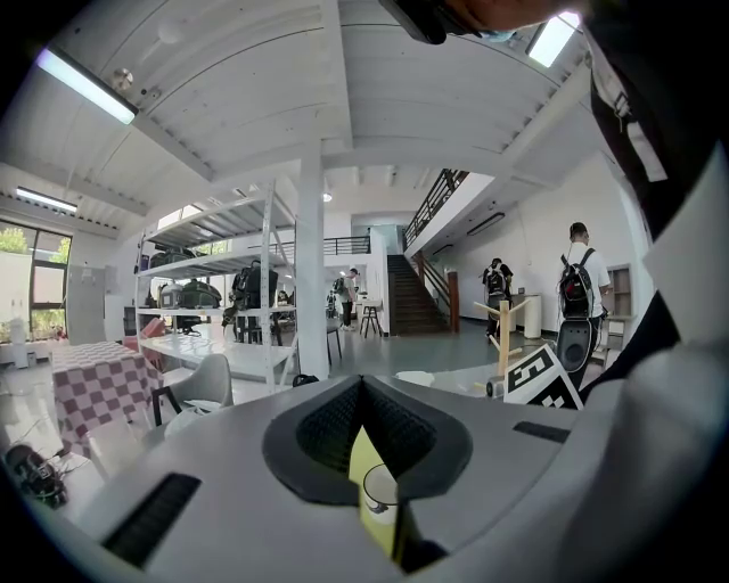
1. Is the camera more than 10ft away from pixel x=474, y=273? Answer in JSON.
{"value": true}
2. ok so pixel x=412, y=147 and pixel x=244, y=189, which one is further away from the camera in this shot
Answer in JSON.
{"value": "pixel x=244, y=189"}
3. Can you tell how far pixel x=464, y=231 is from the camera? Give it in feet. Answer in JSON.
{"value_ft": 13.4}
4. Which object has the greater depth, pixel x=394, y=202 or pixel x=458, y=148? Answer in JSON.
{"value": "pixel x=394, y=202"}
